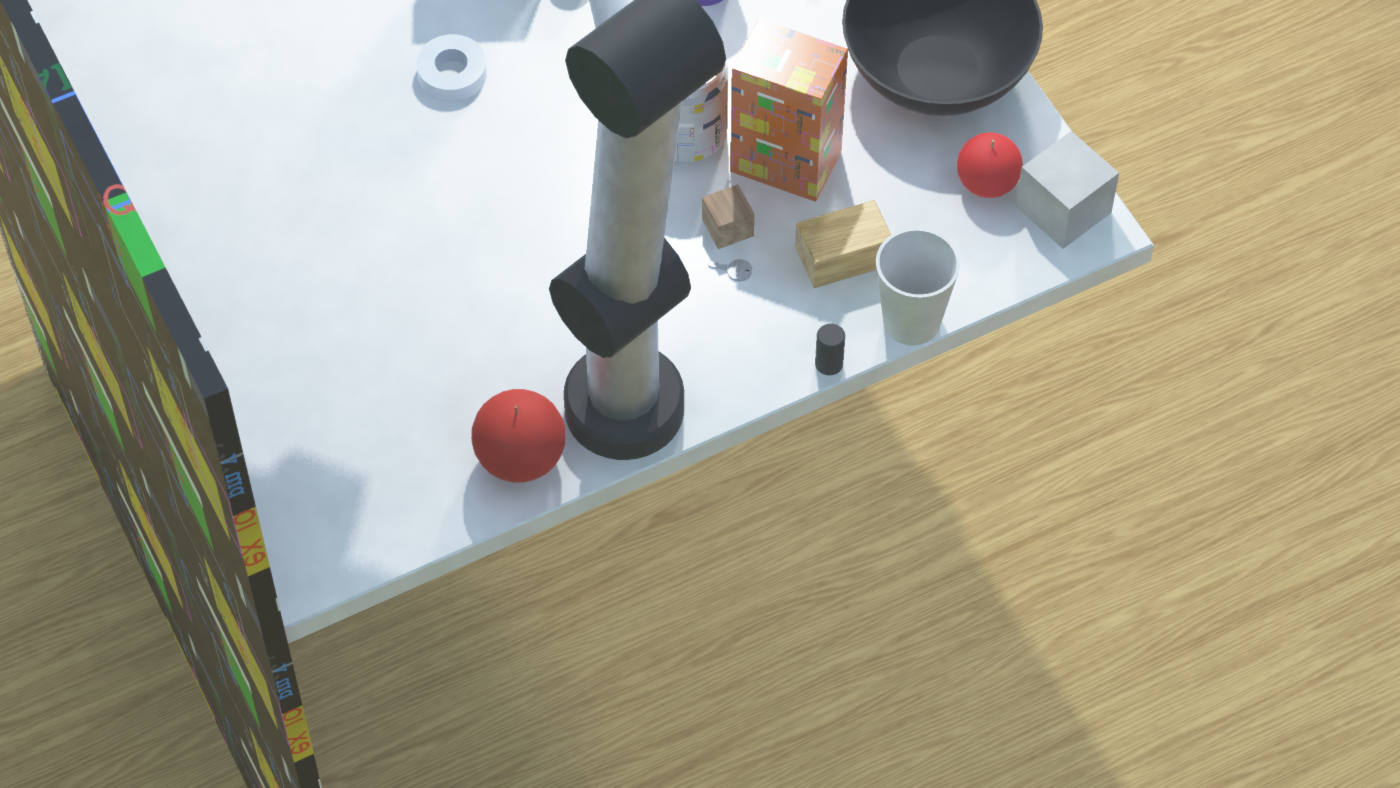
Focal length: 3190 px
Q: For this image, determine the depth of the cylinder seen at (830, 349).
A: 2.87 m.
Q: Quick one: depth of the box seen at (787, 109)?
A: 2.90 m.
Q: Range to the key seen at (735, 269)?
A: 2.96 m.
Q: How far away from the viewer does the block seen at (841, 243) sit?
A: 2.93 m.
